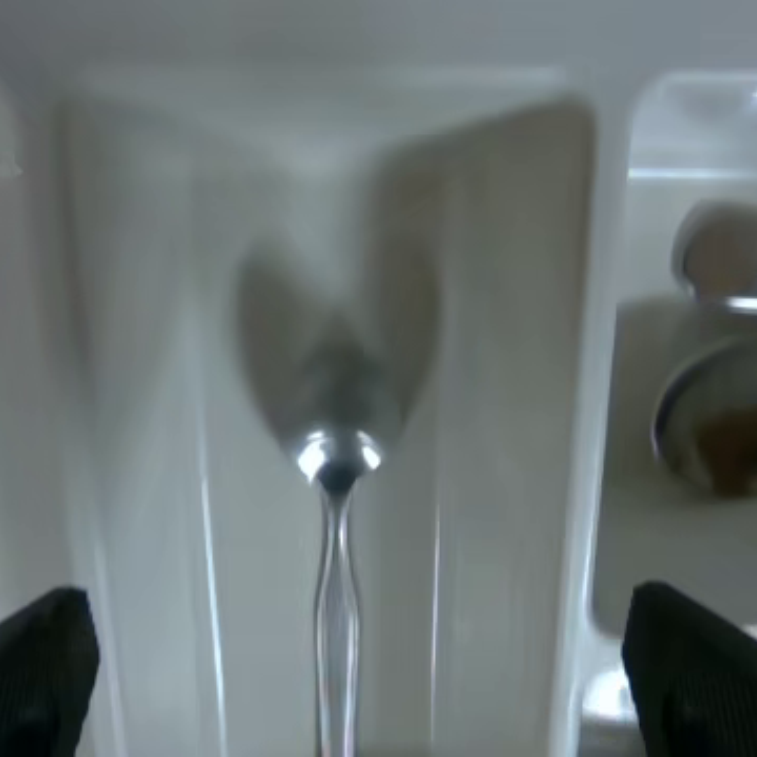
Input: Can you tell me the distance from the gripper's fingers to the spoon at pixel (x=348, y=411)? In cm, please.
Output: 6.8 cm
